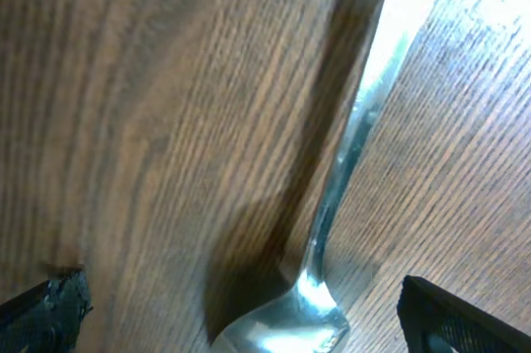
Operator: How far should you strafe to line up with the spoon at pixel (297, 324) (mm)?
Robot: 19mm to the right.
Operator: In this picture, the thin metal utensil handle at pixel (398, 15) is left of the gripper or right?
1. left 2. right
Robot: 2
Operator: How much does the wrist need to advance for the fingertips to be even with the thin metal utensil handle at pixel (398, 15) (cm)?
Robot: 0.7cm.
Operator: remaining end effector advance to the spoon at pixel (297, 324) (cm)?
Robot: 0.6cm.
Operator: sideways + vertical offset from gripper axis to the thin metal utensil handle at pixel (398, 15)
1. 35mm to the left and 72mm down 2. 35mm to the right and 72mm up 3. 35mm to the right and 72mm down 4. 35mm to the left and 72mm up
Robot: 2
